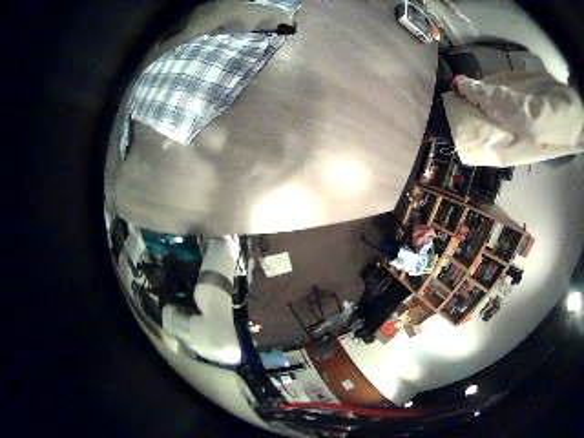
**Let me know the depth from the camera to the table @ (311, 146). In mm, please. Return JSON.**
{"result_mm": 274}

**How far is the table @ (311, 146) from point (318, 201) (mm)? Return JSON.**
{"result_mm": 129}

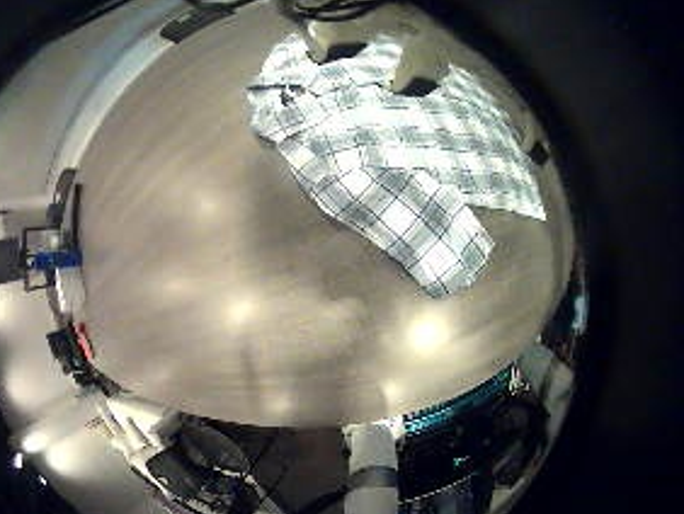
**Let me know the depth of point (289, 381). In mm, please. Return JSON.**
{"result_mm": 227}

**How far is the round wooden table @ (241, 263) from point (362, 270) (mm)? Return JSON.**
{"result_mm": 164}

